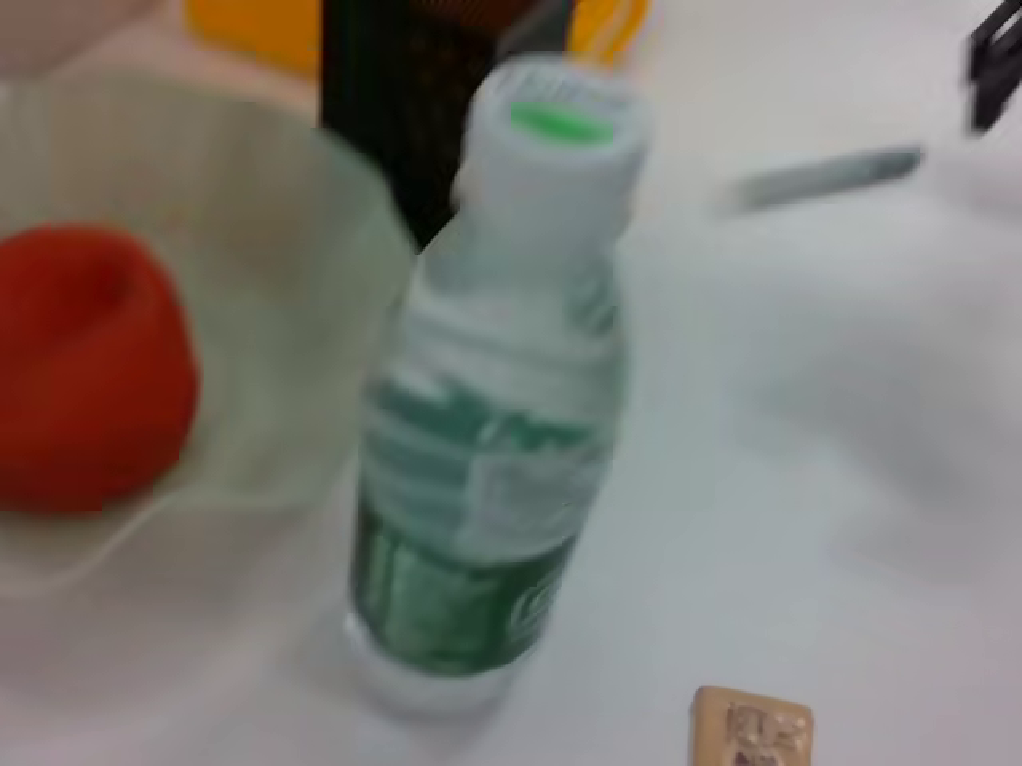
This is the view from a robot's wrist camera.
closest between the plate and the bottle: bottle
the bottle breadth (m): 0.05
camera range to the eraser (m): 0.28
